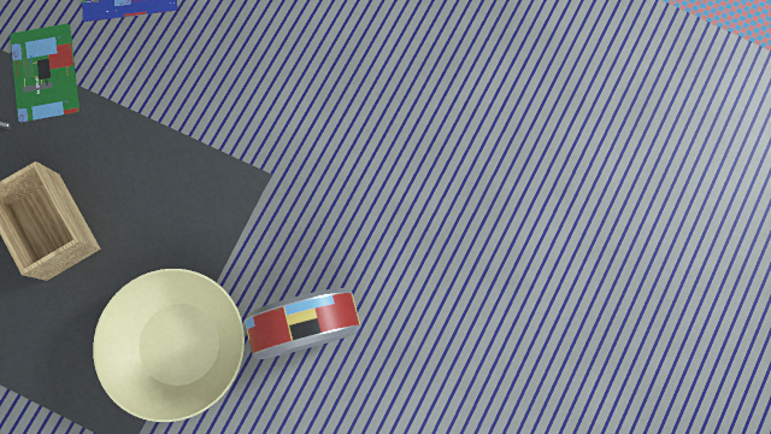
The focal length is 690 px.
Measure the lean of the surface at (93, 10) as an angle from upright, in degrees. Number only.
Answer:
90
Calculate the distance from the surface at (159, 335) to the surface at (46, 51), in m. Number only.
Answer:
0.28
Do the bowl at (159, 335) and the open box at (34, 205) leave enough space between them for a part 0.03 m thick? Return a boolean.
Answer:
True
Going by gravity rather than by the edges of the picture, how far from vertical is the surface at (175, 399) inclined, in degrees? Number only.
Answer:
47
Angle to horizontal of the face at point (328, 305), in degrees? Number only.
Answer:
35
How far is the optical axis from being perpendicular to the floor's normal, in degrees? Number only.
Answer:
79
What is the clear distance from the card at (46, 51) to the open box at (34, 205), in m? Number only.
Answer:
0.05
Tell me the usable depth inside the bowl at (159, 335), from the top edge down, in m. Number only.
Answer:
0.03
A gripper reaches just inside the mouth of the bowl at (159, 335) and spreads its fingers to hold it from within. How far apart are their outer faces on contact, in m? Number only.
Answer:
0.11
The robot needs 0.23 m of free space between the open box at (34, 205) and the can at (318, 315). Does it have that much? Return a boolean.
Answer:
False
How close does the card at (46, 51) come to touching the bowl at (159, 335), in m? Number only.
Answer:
0.17
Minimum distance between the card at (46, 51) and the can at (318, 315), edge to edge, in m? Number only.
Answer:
0.25
